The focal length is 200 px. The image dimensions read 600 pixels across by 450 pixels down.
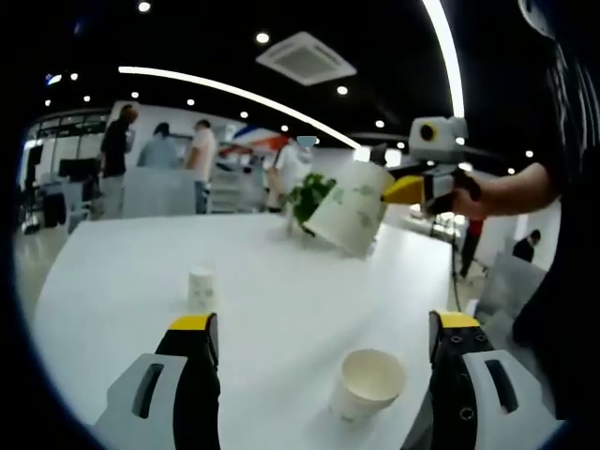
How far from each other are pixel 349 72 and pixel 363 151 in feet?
13.295

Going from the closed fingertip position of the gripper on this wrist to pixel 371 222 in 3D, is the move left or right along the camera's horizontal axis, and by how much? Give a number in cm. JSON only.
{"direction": "right", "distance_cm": 5.0}

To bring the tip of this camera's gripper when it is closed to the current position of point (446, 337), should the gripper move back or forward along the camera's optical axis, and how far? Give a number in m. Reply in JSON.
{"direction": "back", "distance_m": 0.049}

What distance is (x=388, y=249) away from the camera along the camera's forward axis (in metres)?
1.054

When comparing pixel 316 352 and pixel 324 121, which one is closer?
pixel 316 352

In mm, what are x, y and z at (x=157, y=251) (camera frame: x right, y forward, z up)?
(-515, 479, -69)

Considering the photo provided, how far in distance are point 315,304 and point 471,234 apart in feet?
10.588

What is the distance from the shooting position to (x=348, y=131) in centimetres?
491.2

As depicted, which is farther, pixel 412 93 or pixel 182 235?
pixel 412 93

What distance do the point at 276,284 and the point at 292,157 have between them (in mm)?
1423

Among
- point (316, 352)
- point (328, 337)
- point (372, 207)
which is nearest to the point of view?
point (372, 207)

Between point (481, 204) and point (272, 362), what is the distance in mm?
400

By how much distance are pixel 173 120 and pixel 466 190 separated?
5.614 meters

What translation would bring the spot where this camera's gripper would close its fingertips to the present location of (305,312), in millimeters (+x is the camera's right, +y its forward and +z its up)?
(-28, 284, -129)

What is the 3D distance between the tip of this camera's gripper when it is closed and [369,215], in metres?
0.095

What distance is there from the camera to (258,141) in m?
5.159

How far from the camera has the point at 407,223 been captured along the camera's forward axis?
10.210 ft

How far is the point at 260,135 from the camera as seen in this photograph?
518.0 centimetres

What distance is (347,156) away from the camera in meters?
5.958

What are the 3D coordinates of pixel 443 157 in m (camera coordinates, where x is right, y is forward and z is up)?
(0.167, 0.218, 0.097)

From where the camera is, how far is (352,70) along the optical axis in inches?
70.63

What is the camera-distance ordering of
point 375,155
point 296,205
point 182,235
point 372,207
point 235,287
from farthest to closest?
point 375,155
point 296,205
point 182,235
point 235,287
point 372,207

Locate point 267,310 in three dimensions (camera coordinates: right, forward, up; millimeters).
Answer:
(-109, 386, -169)

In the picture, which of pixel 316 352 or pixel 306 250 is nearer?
pixel 316 352

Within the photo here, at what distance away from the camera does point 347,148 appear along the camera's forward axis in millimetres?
5936

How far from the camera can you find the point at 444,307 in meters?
0.498

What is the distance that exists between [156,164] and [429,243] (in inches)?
110.21
